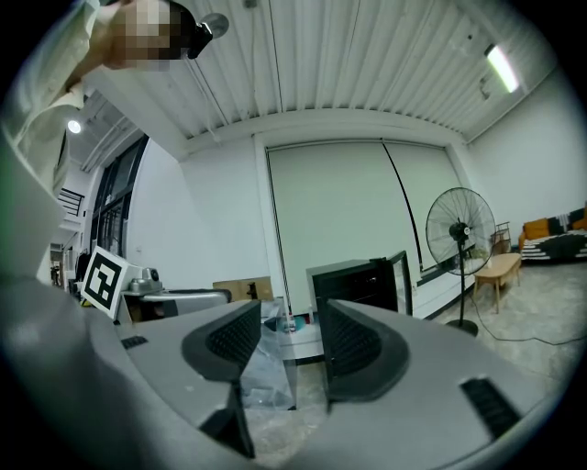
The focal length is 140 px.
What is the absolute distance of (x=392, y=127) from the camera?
4.841 feet

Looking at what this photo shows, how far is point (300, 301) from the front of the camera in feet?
4.459

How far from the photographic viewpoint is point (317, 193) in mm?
1548

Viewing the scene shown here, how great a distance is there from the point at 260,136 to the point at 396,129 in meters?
1.975

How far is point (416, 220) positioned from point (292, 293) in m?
1.800

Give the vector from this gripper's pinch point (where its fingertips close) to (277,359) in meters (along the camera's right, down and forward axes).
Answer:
(-0.084, 0.695, 0.527)

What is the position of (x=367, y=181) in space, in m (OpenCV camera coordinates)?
(0.931, -0.627, 1.553)

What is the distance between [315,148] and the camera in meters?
1.668

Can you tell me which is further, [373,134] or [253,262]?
[373,134]

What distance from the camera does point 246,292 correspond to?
3.771 feet

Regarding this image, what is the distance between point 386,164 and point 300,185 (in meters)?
1.270

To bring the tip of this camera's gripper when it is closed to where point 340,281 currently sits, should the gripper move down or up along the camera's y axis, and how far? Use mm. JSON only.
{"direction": "down", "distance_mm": 191}

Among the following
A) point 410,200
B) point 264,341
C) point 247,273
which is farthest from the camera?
point 410,200

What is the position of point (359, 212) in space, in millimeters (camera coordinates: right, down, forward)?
(759, -217, 1490)

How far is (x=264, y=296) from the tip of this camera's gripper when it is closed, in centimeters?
121.6

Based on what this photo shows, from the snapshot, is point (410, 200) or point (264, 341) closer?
point (264, 341)

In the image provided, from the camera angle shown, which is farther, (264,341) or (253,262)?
(253,262)

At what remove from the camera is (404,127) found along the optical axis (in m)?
1.452

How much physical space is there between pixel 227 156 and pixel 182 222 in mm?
968

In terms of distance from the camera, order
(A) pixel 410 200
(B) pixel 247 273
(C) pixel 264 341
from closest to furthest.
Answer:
(C) pixel 264 341 < (B) pixel 247 273 < (A) pixel 410 200

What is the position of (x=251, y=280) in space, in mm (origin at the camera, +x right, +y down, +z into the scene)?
(-377, 450, 1199)

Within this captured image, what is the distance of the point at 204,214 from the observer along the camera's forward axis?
1368 millimetres

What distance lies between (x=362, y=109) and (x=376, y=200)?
4.397ft

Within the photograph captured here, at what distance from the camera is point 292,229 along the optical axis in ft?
4.896

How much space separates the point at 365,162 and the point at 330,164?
49.9 centimetres

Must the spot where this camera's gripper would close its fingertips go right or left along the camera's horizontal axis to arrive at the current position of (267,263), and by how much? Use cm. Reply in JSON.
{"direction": "left", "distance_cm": 23.1}

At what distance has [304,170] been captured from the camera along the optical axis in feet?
5.287
